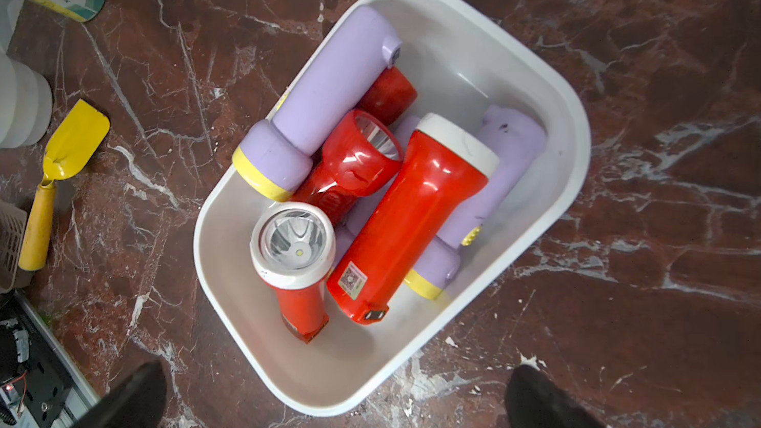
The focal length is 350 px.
hmm, the white storage box @ column 468, row 66... left of my hand or right?
right
How do I reposition the tool tip sideways and up or down so it's aimed at the lavender flashlight @ column 270, row 158? Answer in mm.
left by 39, up by 6
Forward distance along the gripper's axis, fingertips to the yellow-handled spatula @ column 79, row 135? Answer in mm. Just the number.
309
